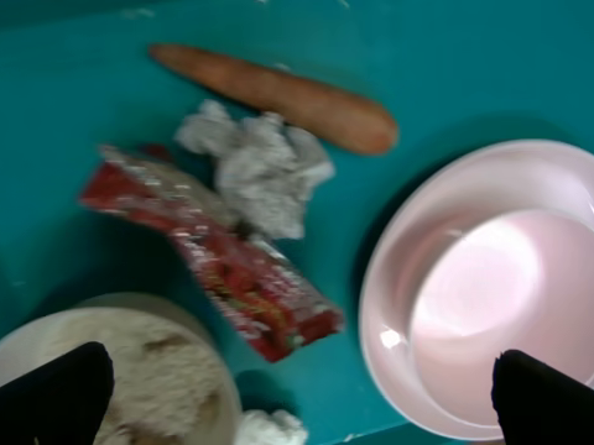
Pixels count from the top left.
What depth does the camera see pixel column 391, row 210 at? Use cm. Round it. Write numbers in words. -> twenty-three centimetres
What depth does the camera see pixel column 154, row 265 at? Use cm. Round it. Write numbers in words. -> twenty-two centimetres
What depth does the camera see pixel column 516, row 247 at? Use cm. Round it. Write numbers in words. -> twenty-four centimetres
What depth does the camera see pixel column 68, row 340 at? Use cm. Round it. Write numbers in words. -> twenty-one centimetres
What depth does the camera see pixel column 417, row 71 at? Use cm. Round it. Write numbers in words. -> twenty-two centimetres
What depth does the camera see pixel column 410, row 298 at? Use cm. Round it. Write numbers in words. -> twenty-one centimetres
